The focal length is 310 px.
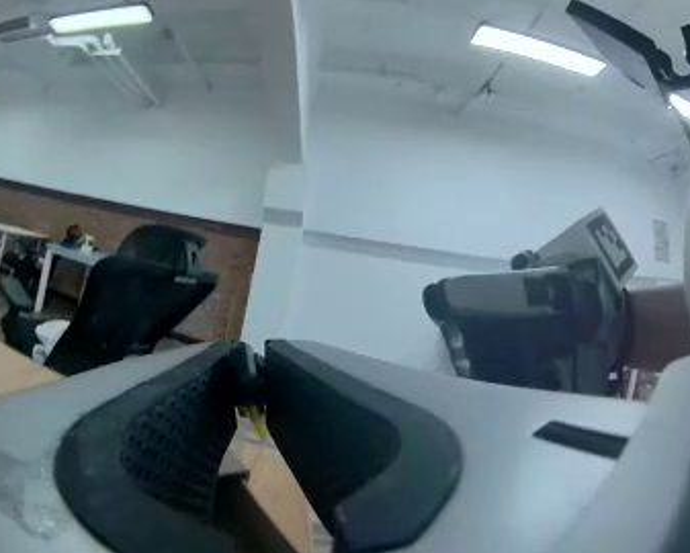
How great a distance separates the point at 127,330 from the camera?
0.898m

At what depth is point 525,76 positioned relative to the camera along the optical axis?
9.176 ft

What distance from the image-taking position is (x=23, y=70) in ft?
7.290

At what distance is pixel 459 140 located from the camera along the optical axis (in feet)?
10.839

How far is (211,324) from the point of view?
3.101 metres

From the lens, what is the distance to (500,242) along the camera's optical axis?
3411 millimetres

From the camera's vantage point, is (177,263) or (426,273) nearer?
(177,263)

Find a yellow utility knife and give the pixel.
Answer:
[256,420]

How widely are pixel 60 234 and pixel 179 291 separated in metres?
3.630

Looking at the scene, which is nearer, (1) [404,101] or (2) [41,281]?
(2) [41,281]

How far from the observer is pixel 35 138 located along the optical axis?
2.659 m

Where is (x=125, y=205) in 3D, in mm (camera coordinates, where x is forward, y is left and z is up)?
(2963, 2540, 737)

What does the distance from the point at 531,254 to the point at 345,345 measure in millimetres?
3084

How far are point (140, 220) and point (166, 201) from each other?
0.408 metres

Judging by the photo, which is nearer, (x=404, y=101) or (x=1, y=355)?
(x=1, y=355)

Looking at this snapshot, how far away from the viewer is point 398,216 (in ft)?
10.697

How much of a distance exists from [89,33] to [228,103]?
1742mm

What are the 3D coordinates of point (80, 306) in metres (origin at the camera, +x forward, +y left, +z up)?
(0.689, 0.726, -0.130)
